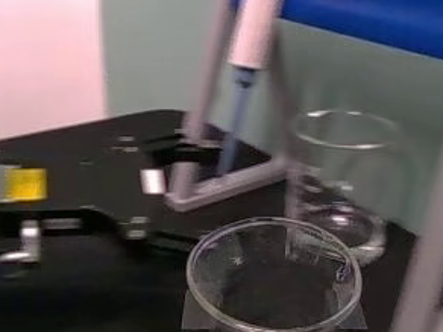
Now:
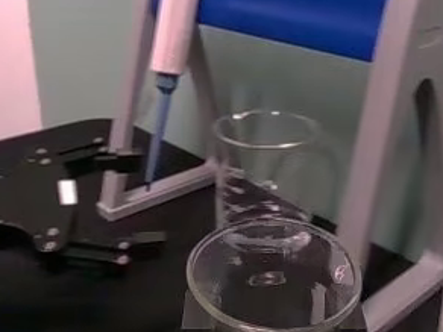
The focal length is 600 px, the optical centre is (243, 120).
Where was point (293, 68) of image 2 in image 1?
[371, 69]
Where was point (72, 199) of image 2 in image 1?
[157, 188]
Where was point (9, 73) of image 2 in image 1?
[80, 61]
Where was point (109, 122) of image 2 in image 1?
[182, 114]
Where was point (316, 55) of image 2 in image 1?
[397, 56]
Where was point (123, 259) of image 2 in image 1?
hidden
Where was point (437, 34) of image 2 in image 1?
out of view
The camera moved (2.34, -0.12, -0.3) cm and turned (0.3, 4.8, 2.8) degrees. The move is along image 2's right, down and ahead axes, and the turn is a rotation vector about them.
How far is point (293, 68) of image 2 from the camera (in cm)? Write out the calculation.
Match in image 1: (371, 69)
Lens distortion: small
Without the rotation = (371, 69) rotated by (-0.3, -4.8, -2.8) degrees = (317, 68)
Shift in x = 317 − 293 = 24 px
Pixels from centre = 317 − 243 = 74 px
Depth = (focal length × move right − pixels from centre × move ahead) / shift = (600 × 2.34 − 74 × (-0.3)) / 24 = (1404 − (-22.2)) / 24 = 1426.2 / 24 = 59.4 cm
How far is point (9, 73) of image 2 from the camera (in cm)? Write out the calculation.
Match in image 1: (80, 61)
Lens distortion: small
Without the rotation = (80, 61) rotated by (-0.3, -4.8, -2.8) degrees = (22, 72)
Shift in x = 22 − 9 = 13 px
Pixels from centre = 22 − 243 = -221 px
Depth = (focal length × move right − pixels from centre × move ahead) / shift = (600 × 2.34 − (-221) × (-0.3)) / 13 = (1404 − 66.3) / 13 = 1337.7 / 13 = 102.9 cm
